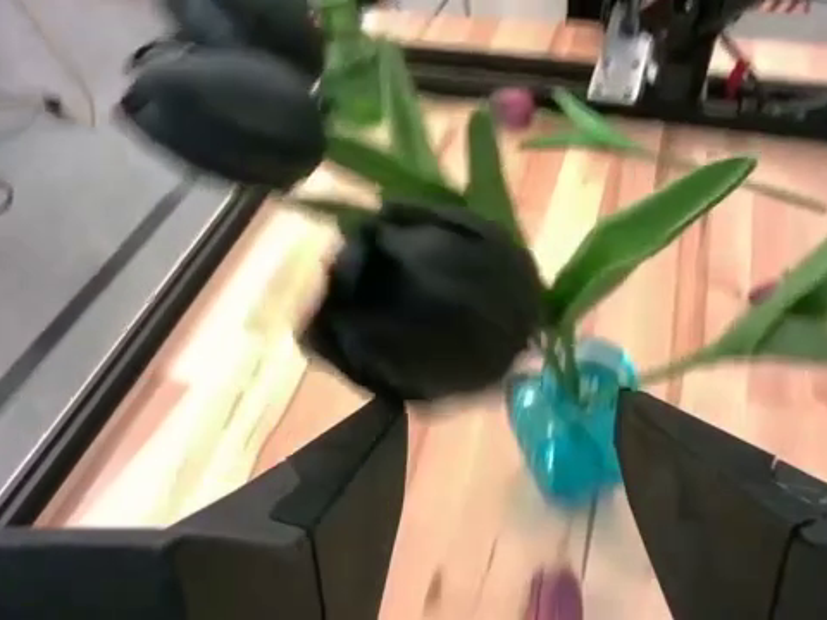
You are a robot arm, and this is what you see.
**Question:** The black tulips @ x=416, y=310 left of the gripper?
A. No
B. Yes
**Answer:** B. Yes

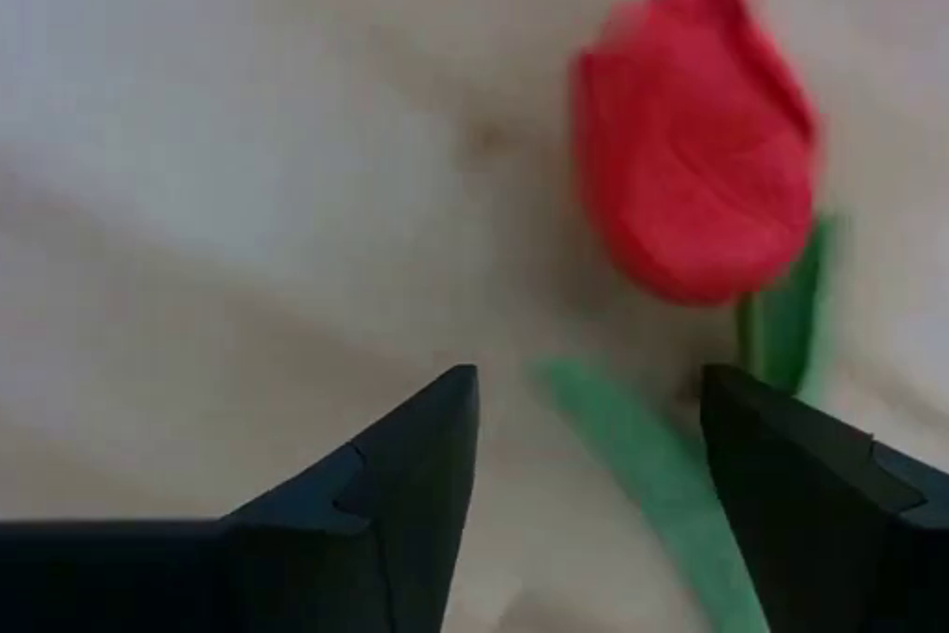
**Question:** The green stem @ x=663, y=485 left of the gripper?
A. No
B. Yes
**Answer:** A. No

